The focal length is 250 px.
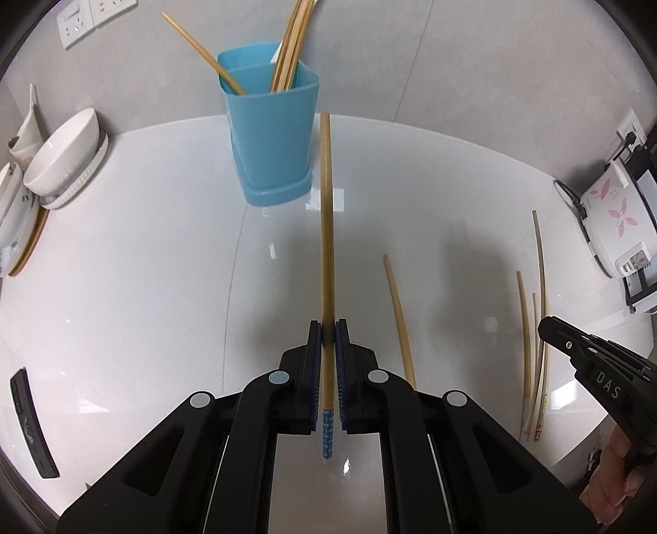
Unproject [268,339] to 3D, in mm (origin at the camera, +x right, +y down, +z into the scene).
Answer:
(-49, 59, 207)

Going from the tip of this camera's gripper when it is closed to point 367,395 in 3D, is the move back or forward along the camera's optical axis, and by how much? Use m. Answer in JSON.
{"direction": "back", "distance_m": 0.059}

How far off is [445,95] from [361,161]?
0.614 feet

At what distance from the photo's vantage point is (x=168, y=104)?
11.14 inches

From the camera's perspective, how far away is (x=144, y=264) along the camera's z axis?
0.725ft

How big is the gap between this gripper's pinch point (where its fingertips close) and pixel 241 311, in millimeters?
112

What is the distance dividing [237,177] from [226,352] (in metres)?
0.20

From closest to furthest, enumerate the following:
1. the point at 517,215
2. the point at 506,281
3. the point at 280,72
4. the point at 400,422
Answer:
the point at 400,422, the point at 280,72, the point at 506,281, the point at 517,215

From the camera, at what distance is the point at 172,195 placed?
259mm

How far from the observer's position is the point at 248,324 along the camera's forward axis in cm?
21.1

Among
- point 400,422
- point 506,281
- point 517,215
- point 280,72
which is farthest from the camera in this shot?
point 517,215

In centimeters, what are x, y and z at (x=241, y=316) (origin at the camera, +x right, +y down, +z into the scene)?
(-7.5, 4.1, 21.3)

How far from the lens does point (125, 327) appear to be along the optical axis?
0.630 ft

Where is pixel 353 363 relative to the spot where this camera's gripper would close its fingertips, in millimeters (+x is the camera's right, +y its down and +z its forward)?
(10, -2, -46)

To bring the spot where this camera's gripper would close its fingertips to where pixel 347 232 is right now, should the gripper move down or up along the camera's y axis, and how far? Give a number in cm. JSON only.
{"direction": "up", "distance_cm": 7.4}

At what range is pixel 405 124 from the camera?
35.0cm

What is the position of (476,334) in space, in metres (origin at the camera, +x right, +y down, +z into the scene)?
(0.158, 0.067, 0.226)

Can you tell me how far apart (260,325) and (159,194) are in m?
0.21

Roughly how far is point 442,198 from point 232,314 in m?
0.28

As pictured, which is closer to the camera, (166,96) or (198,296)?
(198,296)

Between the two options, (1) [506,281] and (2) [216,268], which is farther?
(1) [506,281]

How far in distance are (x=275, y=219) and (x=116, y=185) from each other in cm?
26.7

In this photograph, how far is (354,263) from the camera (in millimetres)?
245

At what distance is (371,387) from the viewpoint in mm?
70

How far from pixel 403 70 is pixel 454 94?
93 mm

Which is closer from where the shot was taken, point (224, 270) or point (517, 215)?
point (224, 270)

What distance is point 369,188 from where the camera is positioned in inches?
11.27
